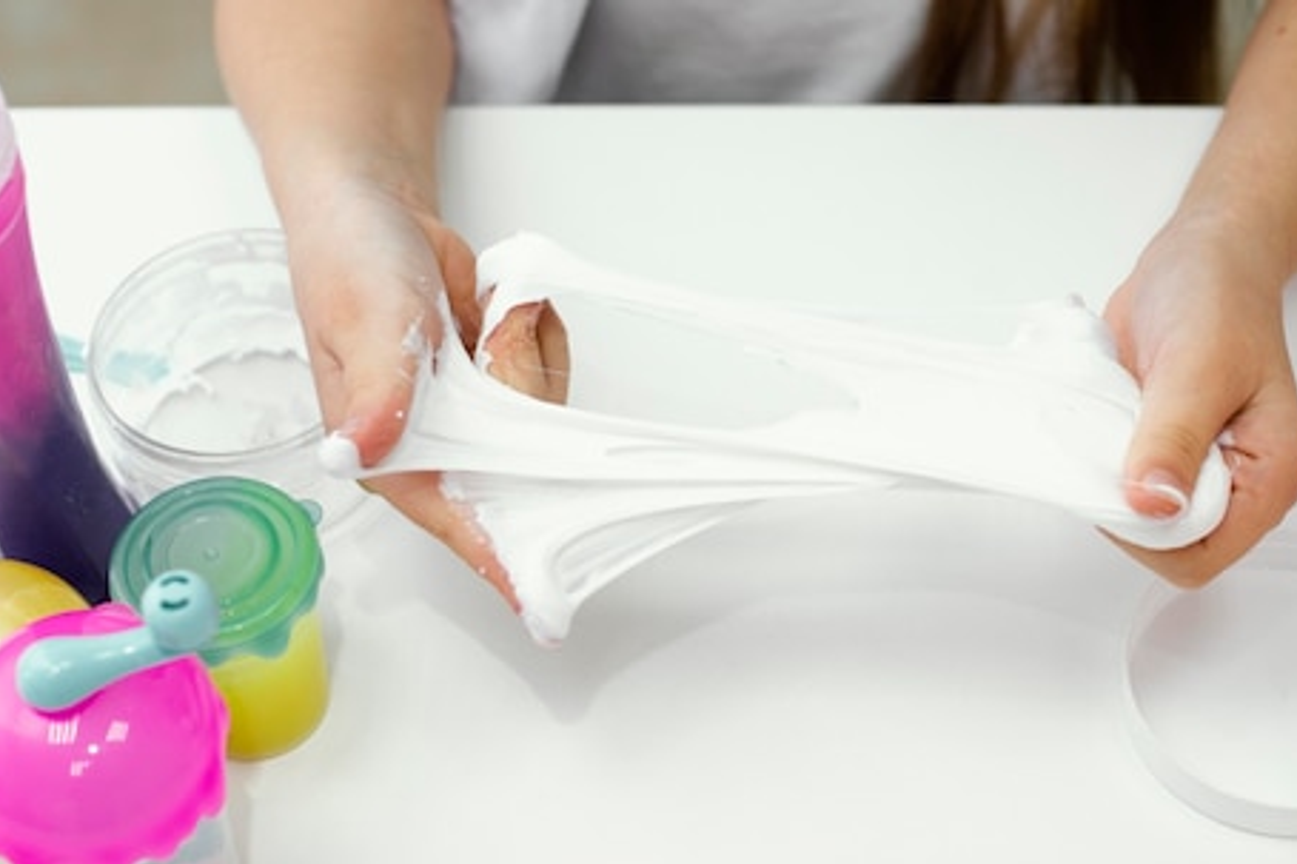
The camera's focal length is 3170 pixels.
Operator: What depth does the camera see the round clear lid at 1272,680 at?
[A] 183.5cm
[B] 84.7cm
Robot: [B] 84.7cm
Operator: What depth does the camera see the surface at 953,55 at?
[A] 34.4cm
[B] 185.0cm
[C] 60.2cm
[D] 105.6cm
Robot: [D] 105.6cm
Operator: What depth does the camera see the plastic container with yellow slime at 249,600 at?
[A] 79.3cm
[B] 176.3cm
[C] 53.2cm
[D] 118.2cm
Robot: [A] 79.3cm
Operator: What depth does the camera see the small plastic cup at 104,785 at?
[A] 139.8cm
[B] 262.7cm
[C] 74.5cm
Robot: [C] 74.5cm
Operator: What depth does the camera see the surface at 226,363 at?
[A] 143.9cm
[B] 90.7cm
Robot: [B] 90.7cm
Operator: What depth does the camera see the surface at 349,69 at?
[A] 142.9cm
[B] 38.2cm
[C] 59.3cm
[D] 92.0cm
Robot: [D] 92.0cm
